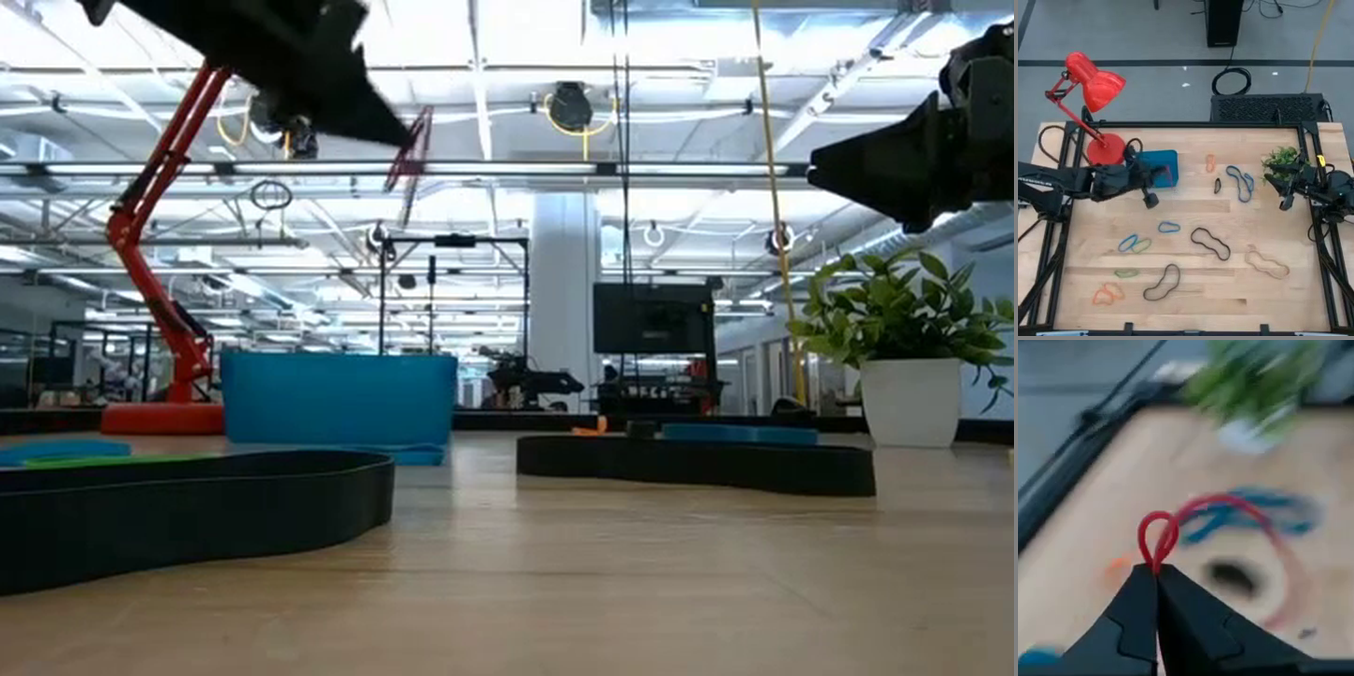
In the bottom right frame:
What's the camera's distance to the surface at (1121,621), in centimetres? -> 7.0 cm.
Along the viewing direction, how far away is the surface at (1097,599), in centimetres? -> 38.0 cm.
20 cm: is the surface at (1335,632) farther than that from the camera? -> Yep.
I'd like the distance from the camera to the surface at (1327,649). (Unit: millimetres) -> 323 mm.
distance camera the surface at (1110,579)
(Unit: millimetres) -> 397 mm.
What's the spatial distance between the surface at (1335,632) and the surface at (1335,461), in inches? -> 9.1 in.
